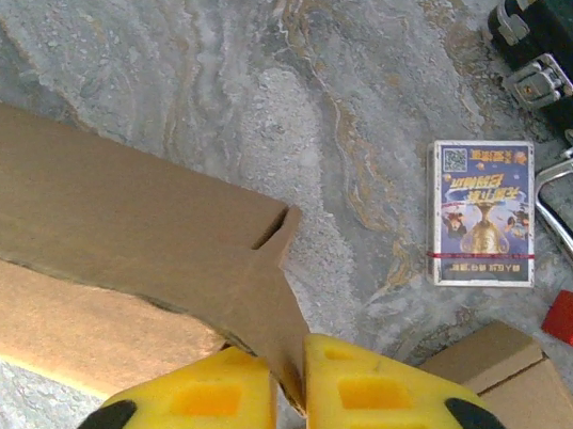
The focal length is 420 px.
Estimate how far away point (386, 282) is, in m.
0.270
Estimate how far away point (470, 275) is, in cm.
24.9
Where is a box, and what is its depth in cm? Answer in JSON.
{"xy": [480, 180], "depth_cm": 25.0}
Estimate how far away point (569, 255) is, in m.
0.260
